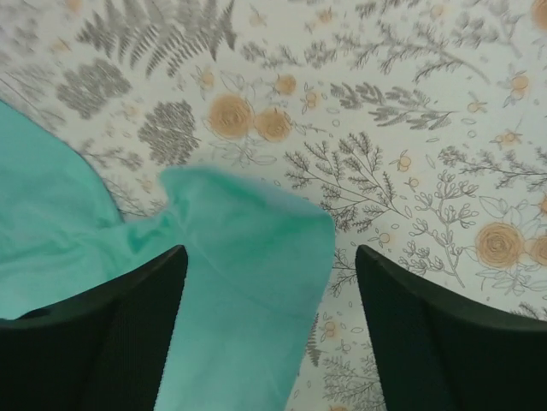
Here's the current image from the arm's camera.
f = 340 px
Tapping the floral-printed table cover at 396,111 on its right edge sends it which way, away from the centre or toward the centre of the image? Toward the centre
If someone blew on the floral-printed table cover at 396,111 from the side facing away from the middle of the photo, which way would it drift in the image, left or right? Left
